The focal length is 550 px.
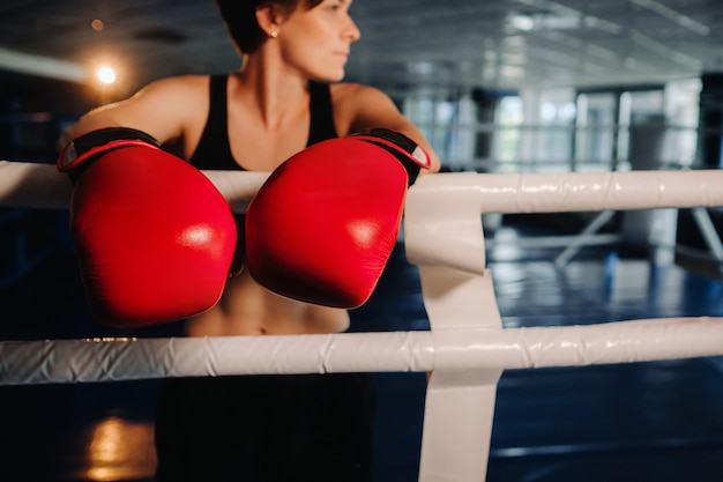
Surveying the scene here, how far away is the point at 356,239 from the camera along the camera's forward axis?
409mm

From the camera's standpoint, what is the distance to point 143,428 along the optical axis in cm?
131

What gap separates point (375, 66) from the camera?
998cm

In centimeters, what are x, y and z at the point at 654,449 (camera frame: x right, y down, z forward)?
(64, 45, 120)

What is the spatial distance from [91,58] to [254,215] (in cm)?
1094

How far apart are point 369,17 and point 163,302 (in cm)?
578

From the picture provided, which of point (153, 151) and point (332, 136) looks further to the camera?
point (332, 136)

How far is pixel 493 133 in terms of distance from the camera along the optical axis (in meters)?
8.84

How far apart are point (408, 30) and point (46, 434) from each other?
6.07 m

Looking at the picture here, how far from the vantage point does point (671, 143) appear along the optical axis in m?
3.31

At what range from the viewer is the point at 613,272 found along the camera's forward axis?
312 centimetres

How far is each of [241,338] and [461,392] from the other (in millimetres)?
228

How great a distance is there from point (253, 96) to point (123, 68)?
1097cm

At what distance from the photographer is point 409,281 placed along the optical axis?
293 cm

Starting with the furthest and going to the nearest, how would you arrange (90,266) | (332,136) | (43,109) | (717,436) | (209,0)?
1. (43,109)
2. (209,0)
3. (717,436)
4. (332,136)
5. (90,266)

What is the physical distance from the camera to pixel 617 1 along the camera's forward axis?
4617 mm

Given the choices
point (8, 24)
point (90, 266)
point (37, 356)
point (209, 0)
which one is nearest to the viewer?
point (90, 266)

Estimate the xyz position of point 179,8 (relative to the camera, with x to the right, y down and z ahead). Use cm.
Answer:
(-184, -235, 560)

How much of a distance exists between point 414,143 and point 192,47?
8536 millimetres

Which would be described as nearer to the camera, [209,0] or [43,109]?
[209,0]

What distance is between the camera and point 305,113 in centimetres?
77

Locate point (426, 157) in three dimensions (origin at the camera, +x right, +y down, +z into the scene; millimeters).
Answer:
(58, -74, 493)

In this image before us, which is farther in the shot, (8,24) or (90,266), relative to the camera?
(8,24)
